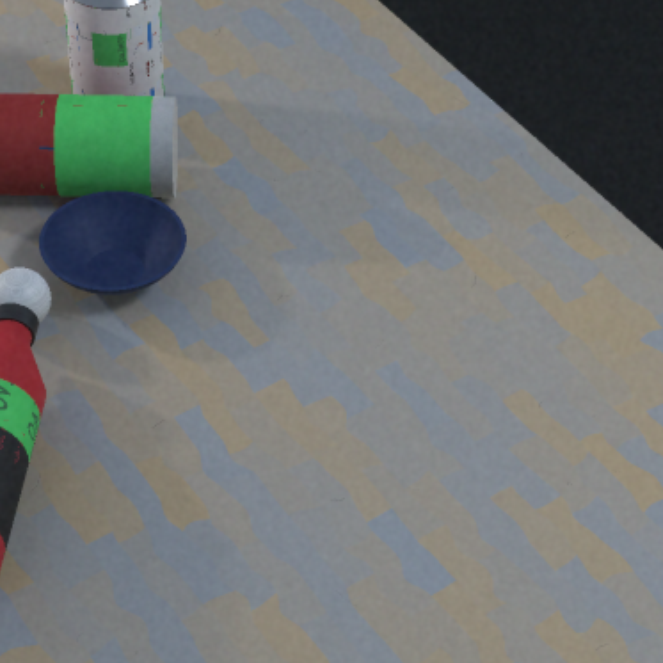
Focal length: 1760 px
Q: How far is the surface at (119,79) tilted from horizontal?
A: 90°.
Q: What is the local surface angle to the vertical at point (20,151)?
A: 31°.
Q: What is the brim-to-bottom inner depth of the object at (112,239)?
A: 1 in.
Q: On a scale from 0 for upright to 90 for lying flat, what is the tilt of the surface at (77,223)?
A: 43°.
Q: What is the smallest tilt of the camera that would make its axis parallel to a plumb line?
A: 44°.
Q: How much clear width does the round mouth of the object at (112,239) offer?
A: 4 in.
